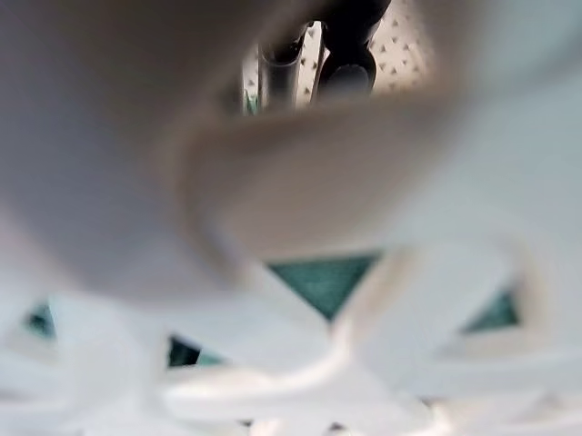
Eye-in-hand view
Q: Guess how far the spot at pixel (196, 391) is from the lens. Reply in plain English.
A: The depth is 6.1 centimeters.
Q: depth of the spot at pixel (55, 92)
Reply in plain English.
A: Depth: 3.6 centimeters.
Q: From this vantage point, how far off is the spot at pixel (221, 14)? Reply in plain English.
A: 3.4 centimeters.
